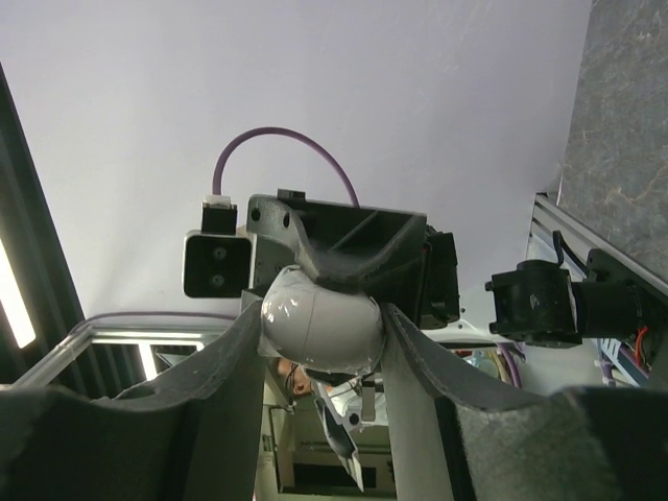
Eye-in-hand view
Prompt: distance camera the point at (439, 474)
(Unit: m) Round it. Use a full sentence.
Response: From where the picture was taken, the point at (439, 474) is about 0.06 meters away.

Prompt: Would you say the point at (405, 39) sits under 1 meter away from the camera? True or false?
Response: true

Prompt: Depth of the point at (101, 310) from the viewer in m? Round it. Use a full sentence.
Response: The camera sees the point at (101, 310) at a depth of 0.89 meters.

Prompt: Can you tell how far the point at (408, 379) is from the camera in m? Round it. Use a full sentence.
Response: The distance from the camera to the point at (408, 379) comes out to 0.09 meters.

Prompt: Tell me the distance from the camera to the point at (581, 158). (Unit: m) Round it. Use a full sentence.
Response: Measured from the camera, the point at (581, 158) is 0.56 meters away.

